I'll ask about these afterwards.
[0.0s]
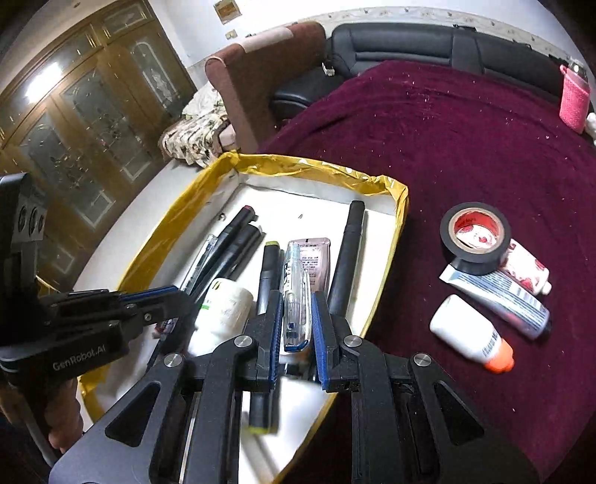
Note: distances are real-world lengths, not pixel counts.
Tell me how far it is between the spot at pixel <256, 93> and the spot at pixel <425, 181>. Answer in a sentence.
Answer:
distance from the spot at pixel <256, 93> to the spot at pixel <425, 181> is roughly 1229 millimetres
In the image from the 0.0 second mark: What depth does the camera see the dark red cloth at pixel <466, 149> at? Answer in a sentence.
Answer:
The z-distance from the camera to the dark red cloth at pixel <466, 149> is 203 millimetres.
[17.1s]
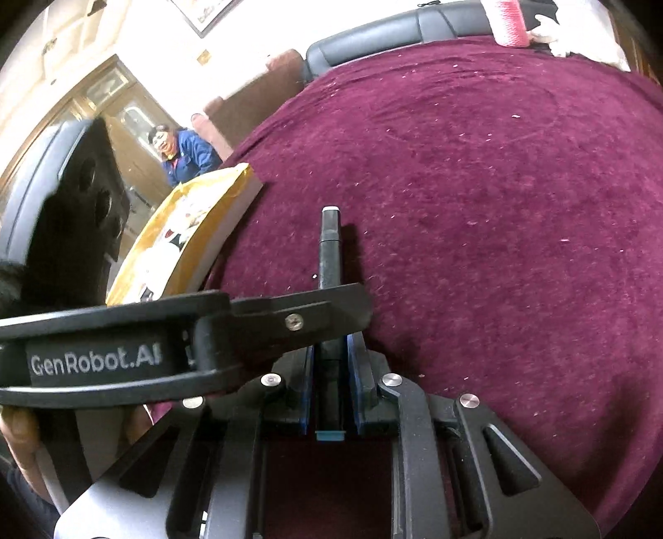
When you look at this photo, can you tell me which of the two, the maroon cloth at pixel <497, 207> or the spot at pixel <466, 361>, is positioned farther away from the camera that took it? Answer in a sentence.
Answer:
Of the maroon cloth at pixel <497, 207> and the spot at pixel <466, 361>, the camera is farther from the maroon cloth at pixel <497, 207>.
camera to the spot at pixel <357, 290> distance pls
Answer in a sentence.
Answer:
The distance between the lens and the spot at pixel <357, 290> is 100 millimetres.
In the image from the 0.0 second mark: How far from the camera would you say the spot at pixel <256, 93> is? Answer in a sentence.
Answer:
The camera is separated from the spot at pixel <256, 93> by 1077 millimetres.
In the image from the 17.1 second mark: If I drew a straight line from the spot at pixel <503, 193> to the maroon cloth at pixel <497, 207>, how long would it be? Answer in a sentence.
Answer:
The maroon cloth at pixel <497, 207> lies at a distance from the spot at pixel <503, 193> of about 14 millimetres.
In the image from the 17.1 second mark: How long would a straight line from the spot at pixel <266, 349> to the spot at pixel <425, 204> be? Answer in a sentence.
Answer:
A straight line from the spot at pixel <266, 349> to the spot at pixel <425, 204> would be 142 millimetres long.
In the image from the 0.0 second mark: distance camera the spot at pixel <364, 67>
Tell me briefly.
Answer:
The spot at pixel <364, 67> sits 1064 millimetres from the camera.
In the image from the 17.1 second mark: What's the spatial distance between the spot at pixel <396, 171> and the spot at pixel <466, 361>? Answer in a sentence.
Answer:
The segment joining the spot at pixel <396, 171> and the spot at pixel <466, 361> has a length of 155 millimetres.
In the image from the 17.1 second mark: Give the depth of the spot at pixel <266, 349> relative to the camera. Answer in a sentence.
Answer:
The spot at pixel <266, 349> is at a depth of 64 millimetres.
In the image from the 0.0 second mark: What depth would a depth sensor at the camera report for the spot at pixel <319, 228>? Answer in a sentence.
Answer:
From where the picture was taken, the spot at pixel <319, 228> is about 193 millimetres away.
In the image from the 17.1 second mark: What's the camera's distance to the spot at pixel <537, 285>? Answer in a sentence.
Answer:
The range from the camera to the spot at pixel <537, 285> is 95 millimetres.
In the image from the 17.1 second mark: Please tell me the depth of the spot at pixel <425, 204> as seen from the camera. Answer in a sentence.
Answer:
The distance between the lens and the spot at pixel <425, 204> is 160 millimetres.
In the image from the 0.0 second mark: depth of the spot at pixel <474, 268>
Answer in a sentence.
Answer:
Seen from the camera, the spot at pixel <474, 268> lies at a depth of 120 millimetres.
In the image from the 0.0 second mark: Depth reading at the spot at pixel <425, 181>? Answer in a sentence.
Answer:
The spot at pixel <425, 181> is at a depth of 195 millimetres.
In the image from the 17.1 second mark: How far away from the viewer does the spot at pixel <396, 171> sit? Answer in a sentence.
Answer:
Looking through the camera, the spot at pixel <396, 171> is about 193 millimetres away.
